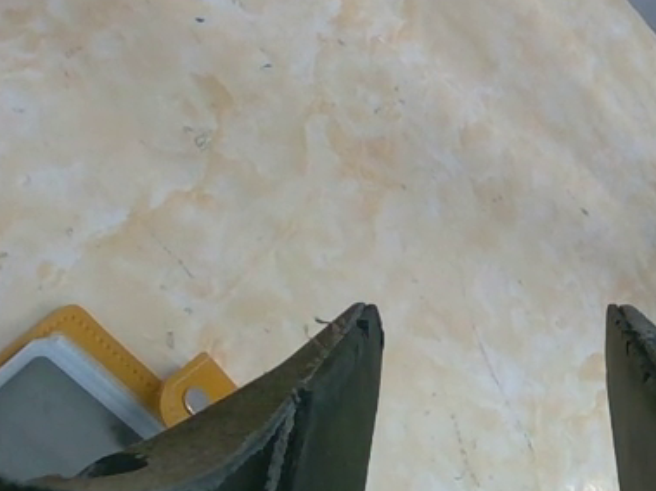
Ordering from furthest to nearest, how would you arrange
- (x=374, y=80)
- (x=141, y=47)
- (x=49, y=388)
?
(x=374, y=80)
(x=141, y=47)
(x=49, y=388)

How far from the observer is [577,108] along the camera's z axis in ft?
1.626

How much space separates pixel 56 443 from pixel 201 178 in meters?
0.116

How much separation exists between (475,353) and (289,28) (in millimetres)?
182

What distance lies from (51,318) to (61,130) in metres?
0.072

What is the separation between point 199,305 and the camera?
0.289 metres

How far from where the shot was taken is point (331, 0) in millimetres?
402

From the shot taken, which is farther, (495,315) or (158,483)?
(495,315)

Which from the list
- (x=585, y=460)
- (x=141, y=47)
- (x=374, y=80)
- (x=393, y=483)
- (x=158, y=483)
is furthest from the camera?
(x=374, y=80)

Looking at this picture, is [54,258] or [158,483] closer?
[158,483]

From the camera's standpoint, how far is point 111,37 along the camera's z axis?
1.045 ft

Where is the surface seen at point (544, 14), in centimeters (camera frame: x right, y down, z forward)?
(15.8, -17.1, 52.7)

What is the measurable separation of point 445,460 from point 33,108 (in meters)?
0.207

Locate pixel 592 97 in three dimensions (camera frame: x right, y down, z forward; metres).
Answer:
(0.191, -0.108, 0.515)

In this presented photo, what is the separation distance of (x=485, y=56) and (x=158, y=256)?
264 mm

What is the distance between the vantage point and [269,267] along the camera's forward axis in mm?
311

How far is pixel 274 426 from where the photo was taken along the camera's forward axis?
0.295ft

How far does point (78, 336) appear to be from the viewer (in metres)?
0.260

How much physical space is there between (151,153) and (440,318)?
14.3cm

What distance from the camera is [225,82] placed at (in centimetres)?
34.0

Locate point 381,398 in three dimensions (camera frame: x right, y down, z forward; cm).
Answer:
(2.3, 6.3, 31.2)

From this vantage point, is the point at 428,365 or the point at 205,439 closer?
the point at 205,439

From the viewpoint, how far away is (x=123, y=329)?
27.1 centimetres
